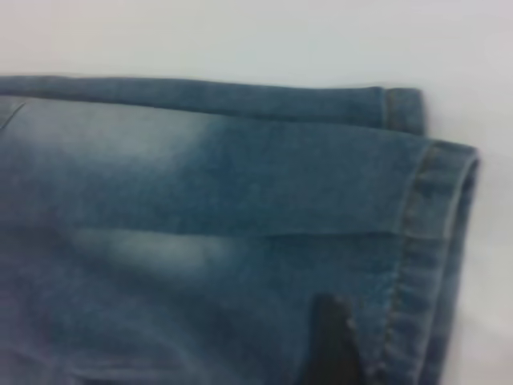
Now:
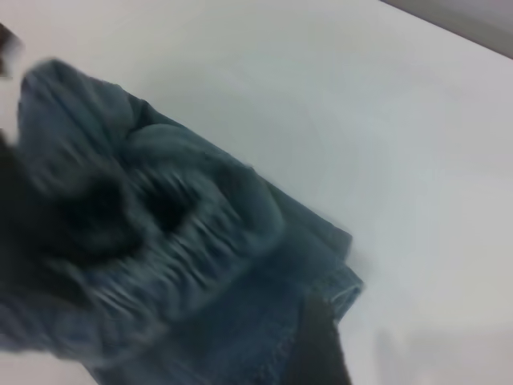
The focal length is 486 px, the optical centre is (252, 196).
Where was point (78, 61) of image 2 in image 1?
out of view
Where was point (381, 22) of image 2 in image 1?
out of view
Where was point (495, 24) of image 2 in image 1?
out of view
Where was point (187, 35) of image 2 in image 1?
out of view
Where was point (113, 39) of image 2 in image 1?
out of view
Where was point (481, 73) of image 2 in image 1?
out of view
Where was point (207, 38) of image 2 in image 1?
out of view
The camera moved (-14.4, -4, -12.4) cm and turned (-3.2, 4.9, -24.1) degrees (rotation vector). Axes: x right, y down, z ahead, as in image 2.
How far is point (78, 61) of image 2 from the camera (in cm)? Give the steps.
In image 1: out of view, so can't triangulate
Estimated depth ≈ 52.4 cm
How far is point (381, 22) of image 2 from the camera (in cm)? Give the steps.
In image 1: out of view, so can't triangulate
Estimated depth ≈ 46.1 cm
